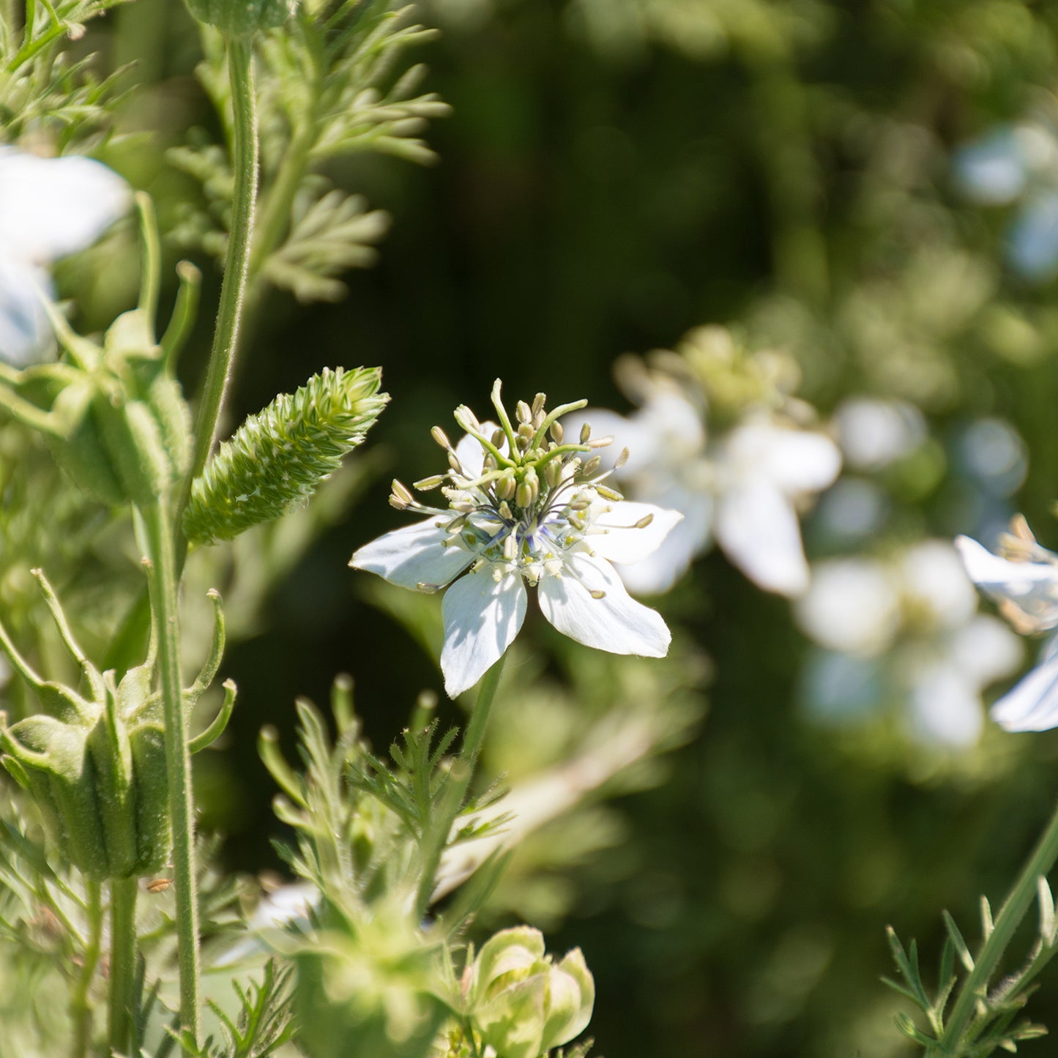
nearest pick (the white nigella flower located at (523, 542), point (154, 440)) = Point (154, 440)
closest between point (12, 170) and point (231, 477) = Point (231, 477)
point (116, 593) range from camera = 24.2 cm
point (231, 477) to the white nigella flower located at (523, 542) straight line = 4.0 cm
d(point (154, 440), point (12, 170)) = 7.1 cm
